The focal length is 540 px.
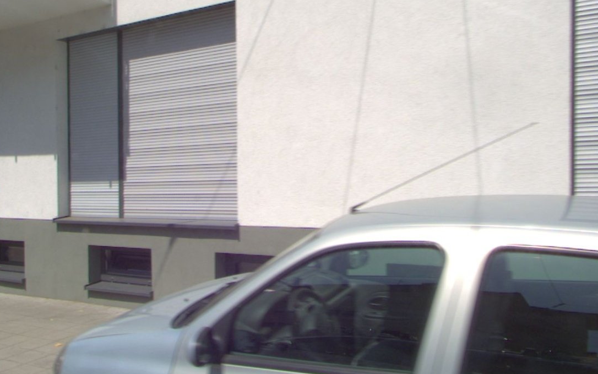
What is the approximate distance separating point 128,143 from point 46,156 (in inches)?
54.2

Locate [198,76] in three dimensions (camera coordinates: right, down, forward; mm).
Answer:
(-1206, -1263, 6376)

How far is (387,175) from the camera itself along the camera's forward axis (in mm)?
5215

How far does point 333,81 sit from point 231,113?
1.35 m

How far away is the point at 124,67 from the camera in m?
6.86

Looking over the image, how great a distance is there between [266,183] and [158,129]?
1.74m

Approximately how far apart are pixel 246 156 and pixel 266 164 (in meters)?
0.26

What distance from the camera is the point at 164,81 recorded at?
6.58 m

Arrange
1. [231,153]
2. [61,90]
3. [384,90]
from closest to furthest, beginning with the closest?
[384,90], [231,153], [61,90]

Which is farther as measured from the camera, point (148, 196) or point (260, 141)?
point (148, 196)

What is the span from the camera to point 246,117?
19.2 feet

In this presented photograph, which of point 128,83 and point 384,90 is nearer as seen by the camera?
point 384,90

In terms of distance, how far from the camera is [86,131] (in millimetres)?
7156

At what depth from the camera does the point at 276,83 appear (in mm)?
5687

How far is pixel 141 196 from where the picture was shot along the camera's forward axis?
6.72 metres

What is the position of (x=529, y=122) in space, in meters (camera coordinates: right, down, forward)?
(1.91, -0.52, 4.72)

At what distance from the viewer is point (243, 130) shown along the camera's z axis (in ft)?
19.3

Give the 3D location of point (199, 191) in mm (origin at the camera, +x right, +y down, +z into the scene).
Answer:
(-1200, 46, 6341)

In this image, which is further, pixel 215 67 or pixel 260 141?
pixel 215 67

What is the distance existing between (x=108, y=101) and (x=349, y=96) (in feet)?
11.2

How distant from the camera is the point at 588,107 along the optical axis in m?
4.70

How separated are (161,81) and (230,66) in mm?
1035

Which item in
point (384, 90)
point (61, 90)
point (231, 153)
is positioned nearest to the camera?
point (384, 90)
